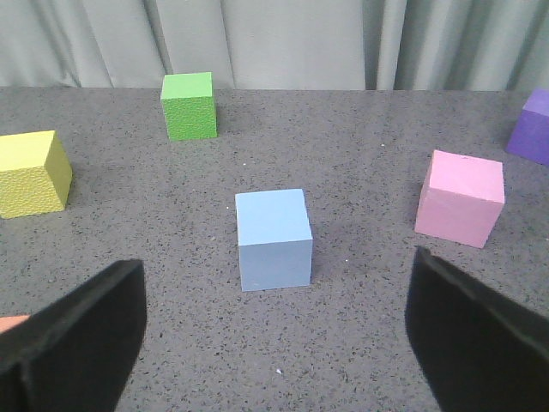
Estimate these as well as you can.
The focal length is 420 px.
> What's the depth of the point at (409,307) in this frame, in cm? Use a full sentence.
The camera is separated from the point at (409,307) by 10.4 centimeters.
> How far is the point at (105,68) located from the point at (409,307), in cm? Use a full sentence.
The distance from the point at (105,68) to the point at (409,307) is 62.4 centimeters.
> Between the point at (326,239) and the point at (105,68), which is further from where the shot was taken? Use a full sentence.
From the camera's viewpoint, the farther of the point at (105,68) and the point at (326,239) is the point at (105,68).
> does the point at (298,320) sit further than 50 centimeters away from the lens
no
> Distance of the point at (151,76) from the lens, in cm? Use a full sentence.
From the look of it, the point at (151,76) is 62.4 centimeters from the camera.
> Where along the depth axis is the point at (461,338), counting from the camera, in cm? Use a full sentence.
The estimated depth of the point at (461,338) from the camera is 8.3 centimeters.
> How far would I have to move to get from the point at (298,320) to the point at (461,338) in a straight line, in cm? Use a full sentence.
Measured point to point, the point at (298,320) and the point at (461,338) are 27.3 centimeters apart.
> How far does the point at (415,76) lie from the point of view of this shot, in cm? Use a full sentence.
The camera is separated from the point at (415,76) by 64.3 centimeters.
